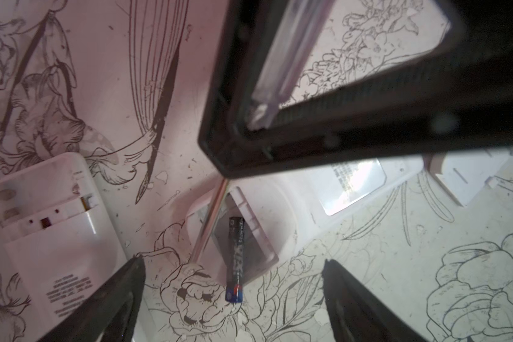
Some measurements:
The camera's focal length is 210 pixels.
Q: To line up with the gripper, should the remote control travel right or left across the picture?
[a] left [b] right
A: a
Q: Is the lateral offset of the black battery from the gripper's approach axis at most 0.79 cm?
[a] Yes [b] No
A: b
